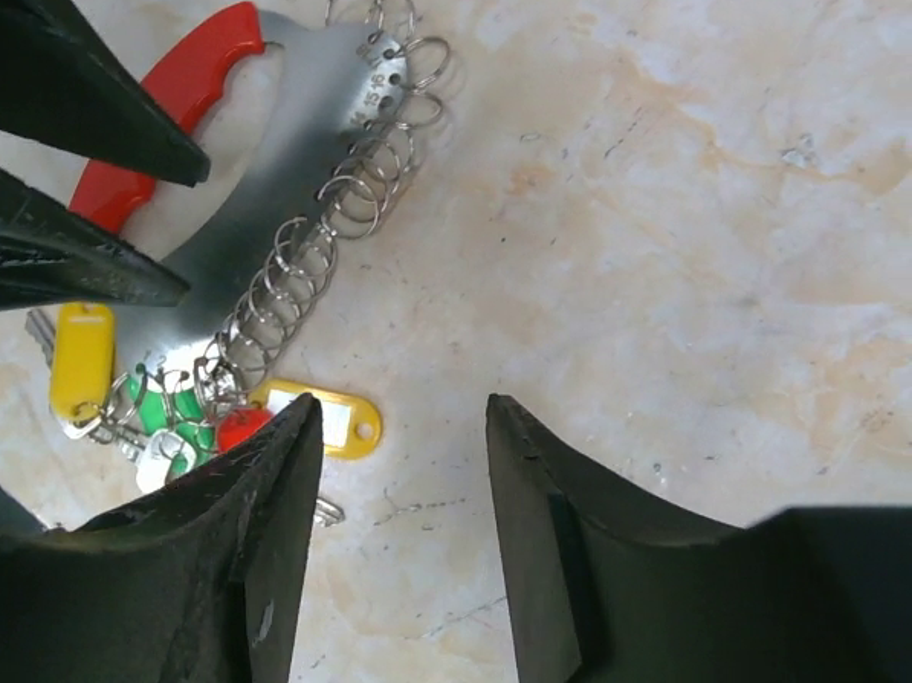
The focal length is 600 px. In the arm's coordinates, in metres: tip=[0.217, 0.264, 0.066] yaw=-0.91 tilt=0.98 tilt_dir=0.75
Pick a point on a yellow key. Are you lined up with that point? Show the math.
Yellow key: at (81, 372)
Going straight down, the gripper lands at: (431, 400)
Offset right in the picture ≈ -0.128 m
Offset up in the picture ≈ 0.010 m
Picture right, in the arm's axes = (cos(yaw), sin(yaw)) = (cos(-0.91), sin(-0.91)) = (0.614, -0.790)
Picture up, in the arm's axes = (-sin(yaw), cos(yaw)) = (0.790, 0.614)
Move = offset right × picture right + offset up × picture up = -0.128 × (0.614, -0.790) + 0.010 × (0.790, 0.614) = (-0.071, 0.107) m
New position = tip + move = (0.217, 0.264) + (-0.071, 0.107) = (0.146, 0.371) m
Distance to move = √((-0.071)² + 0.107²) = 0.128 m
Lined up (within 0.02 m)? 0.128 ≥ 0.02, so no
